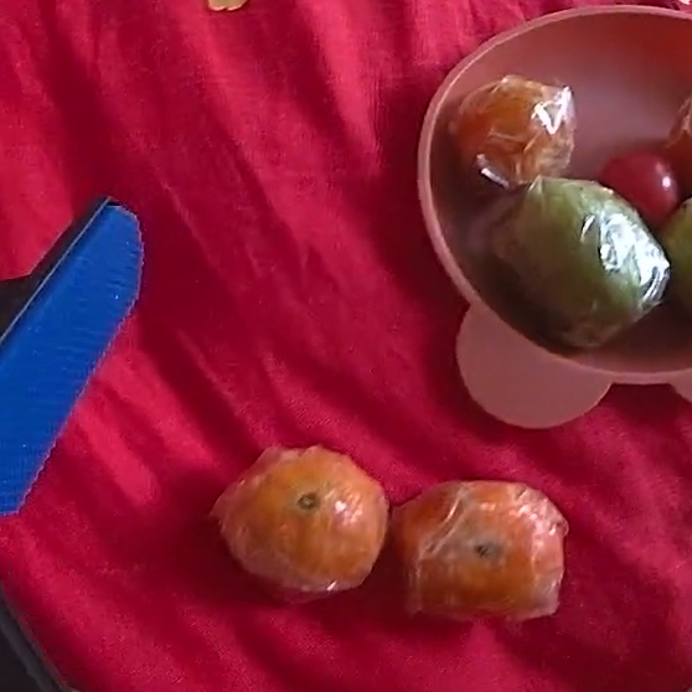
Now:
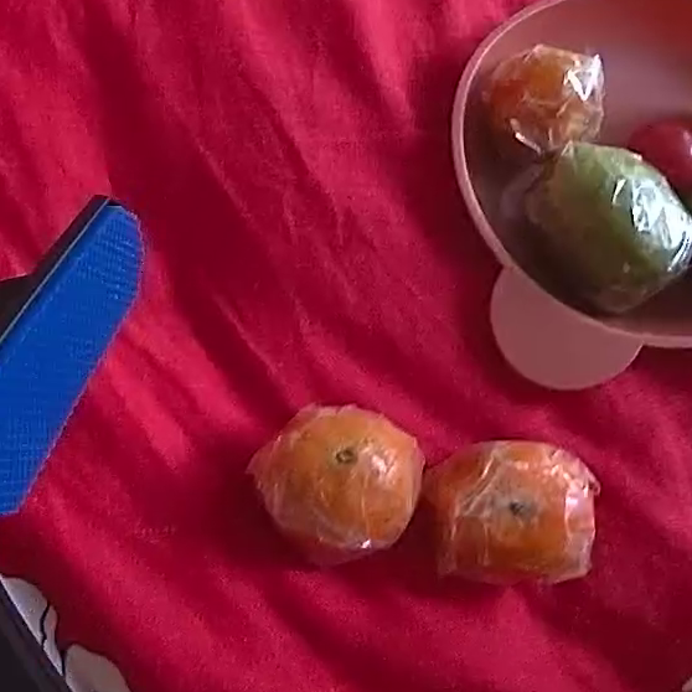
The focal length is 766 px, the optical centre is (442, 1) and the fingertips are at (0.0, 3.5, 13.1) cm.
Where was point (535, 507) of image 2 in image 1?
[501, 549]
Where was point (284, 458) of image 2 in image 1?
[247, 502]
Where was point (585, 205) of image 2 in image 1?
[553, 242]
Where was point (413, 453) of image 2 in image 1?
[377, 497]
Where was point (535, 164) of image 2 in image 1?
[503, 197]
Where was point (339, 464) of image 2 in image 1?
[302, 509]
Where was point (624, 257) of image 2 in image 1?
[593, 295]
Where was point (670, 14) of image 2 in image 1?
[644, 39]
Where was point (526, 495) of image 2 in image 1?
[492, 536]
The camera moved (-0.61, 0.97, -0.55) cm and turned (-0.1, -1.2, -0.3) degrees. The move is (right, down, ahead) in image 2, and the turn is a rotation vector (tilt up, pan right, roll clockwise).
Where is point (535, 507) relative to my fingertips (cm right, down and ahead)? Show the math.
Match in image 1: (501, 549)
Lens distortion: too large to triangulate
Depth by eye ≈ 15.8 cm
Right of the camera ≈ 2.3 cm
Down from the camera ≈ 12.5 cm
From the fingertips = (right, down, depth) - fingertips = (2.3, 12.5, 15.8) - (0.0, 3.5, 13.1) = (2.3, 9.0, 2.7) cm
Would closing now pinch that exact spot? no
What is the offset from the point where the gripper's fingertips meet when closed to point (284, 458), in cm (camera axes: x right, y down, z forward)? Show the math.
Match in image 1: (247, 502)
Lens distortion: too large to triangulate
Depth by eye ≈ 15.2 cm
Right of the camera ≈ -3.7 cm
Down from the camera ≈ 10.6 cm
From the fingertips = (right, down, depth) - fingertips = (-3.7, 10.6, 15.2) - (0.0, 3.5, 13.1) = (-3.7, 7.1, 2.1) cm
Would closing now pinch that exact spot? no
